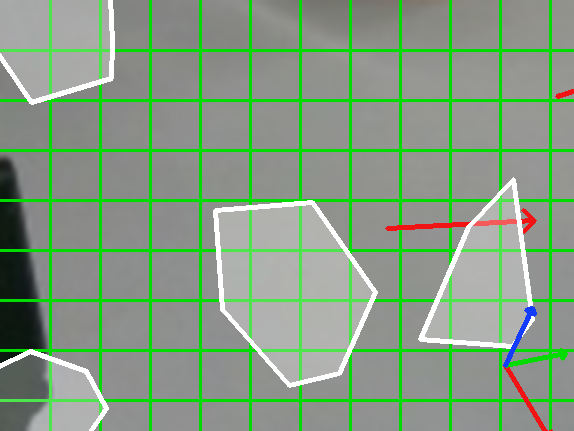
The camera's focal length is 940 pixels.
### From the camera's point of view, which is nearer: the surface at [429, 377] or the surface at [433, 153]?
The surface at [429, 377] is nearer the lens.

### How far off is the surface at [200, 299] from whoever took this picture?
21.8cm.

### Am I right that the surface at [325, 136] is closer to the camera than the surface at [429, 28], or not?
Yes.

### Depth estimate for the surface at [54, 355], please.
21.0cm from the camera.

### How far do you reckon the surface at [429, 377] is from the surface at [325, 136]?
Just about 9.6cm.

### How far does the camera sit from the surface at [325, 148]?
That's 26.1cm.

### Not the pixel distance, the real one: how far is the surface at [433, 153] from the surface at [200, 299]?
I get 7.8cm.

